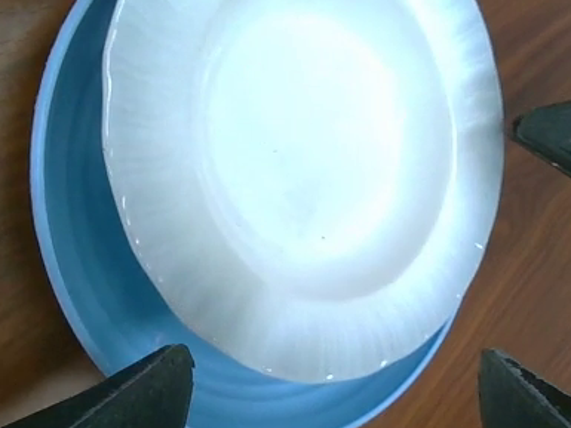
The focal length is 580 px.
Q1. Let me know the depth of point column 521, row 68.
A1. 34.3 cm

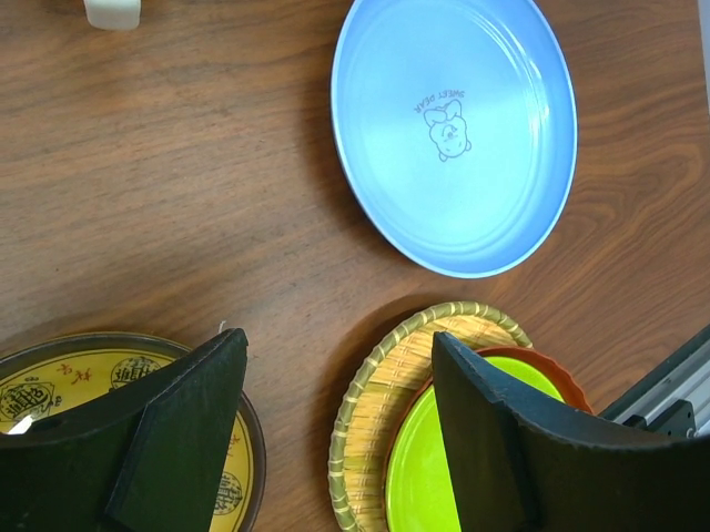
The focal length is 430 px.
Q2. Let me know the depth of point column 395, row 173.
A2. 27.2 cm

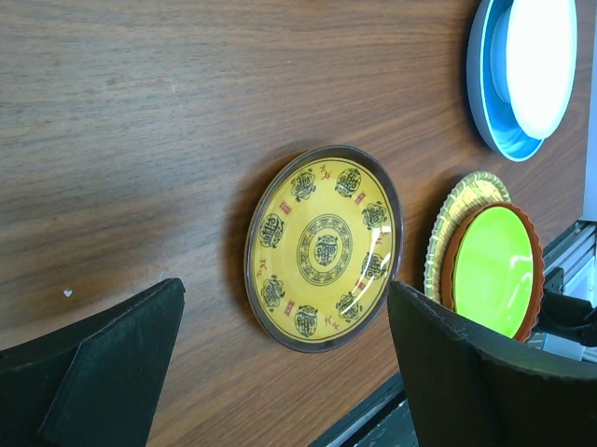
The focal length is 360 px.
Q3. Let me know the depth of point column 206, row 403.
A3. 23.4 cm

